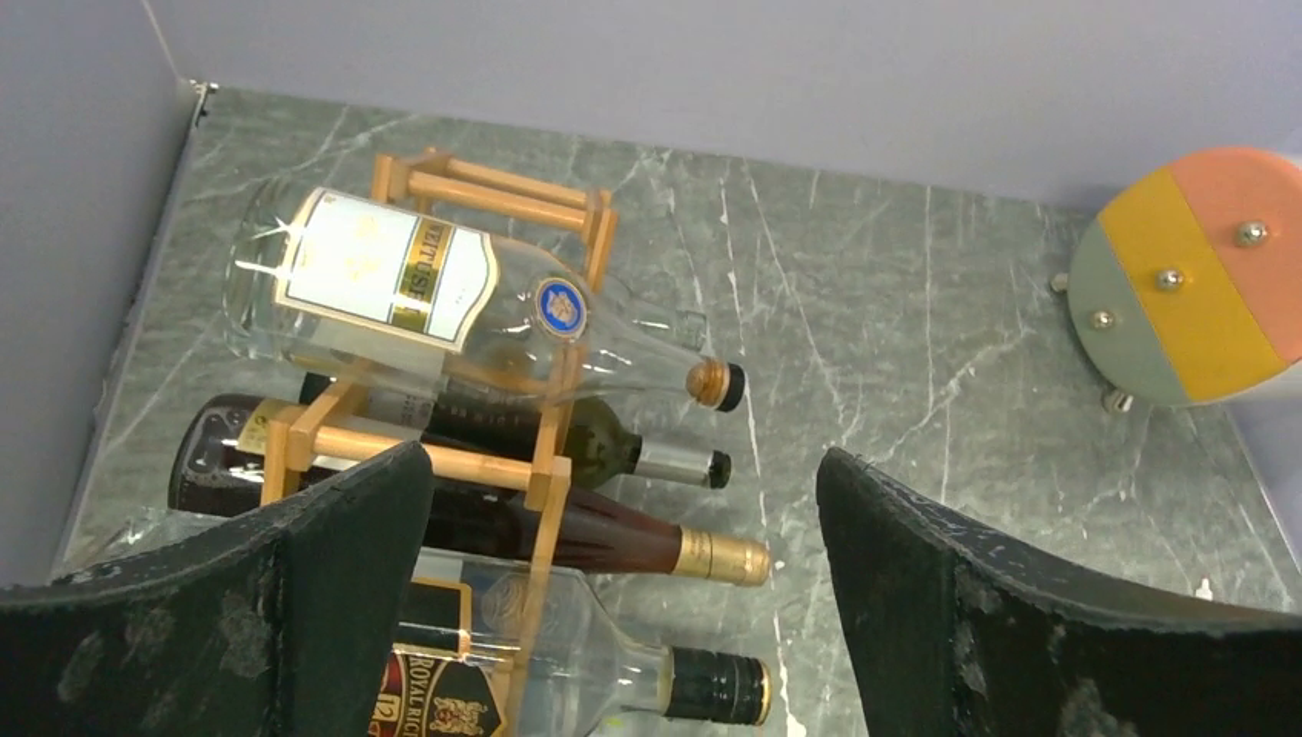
Determine the 3D coordinates of the wine bottle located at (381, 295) in the camera frame, defined as x right, y down, z forward, and express them in mm.

(-113, -33, 280)

